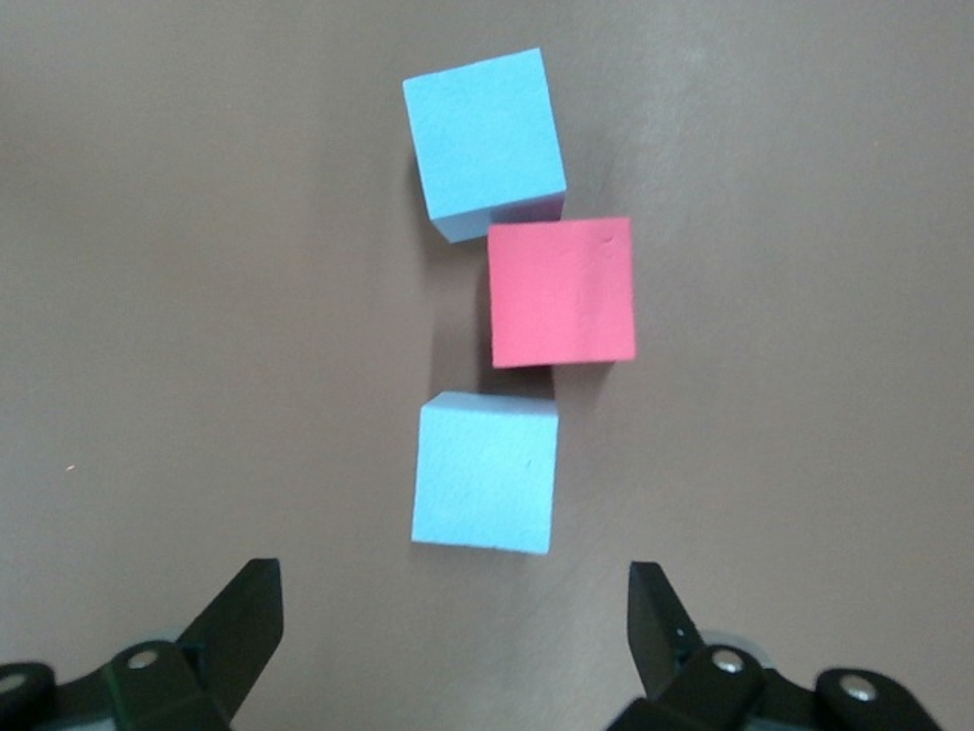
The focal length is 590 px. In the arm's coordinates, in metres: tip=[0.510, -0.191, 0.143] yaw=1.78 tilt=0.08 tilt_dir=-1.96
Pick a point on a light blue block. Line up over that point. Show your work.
Light blue block: pixel (484, 471)
Going straight down, the gripper lands at: (481, 507)
Error right in the picture ≈ 0.002 m
Error up in the picture ≈ 0.016 m
Picture right, in the arm's axes = (cos(yaw), sin(yaw)) = (cos(1.78), sin(1.78)) = (-0.208, 0.978)
Picture up, in the arm's axes = (-sin(yaw), cos(yaw)) = (-0.978, -0.208)
Move = error right × picture right + error up × picture up = 0.002 × (-0.208, 0.978) + 0.016 × (-0.978, -0.208) = (-0.016, -0.001) m
New position = tip + move = (0.510, -0.191) + (-0.016, -0.001) = (0.494, -0.192) m
Length of the move = √((-0.016)² + (-0.001)²) = 0.016 m
Lined up before moving (within 0.02 m)? 0.016 < 0.02, so yes
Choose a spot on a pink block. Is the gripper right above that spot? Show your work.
Pink block: pixel (559, 273)
Going straight down, the gripper lands at: (481, 507)
Error right in the picture ≈ 0.035 m
Error up in the picture ≈ 0.099 m
Picture right, in the arm's axes = (cos(yaw), sin(yaw)) = (cos(1.78), sin(1.78)) = (-0.208, 0.978)
Picture up, in the arm's axes = (-sin(yaw), cos(yaw)) = (-0.978, -0.208)
Move = error right × picture right + error up × picture up = 0.035 × (-0.208, 0.978) + 0.099 × (-0.978, -0.208) = (-0.104, 0.014) m
New position = tip + move = (0.510, -0.191) + (-0.104, 0.014) = (0.406, -0.177) m
Length of the move = √((-0.104)² + 0.014²) = 0.105 m
Lined up (within 0.02 m)? 0.105 ≥ 0.02, so no
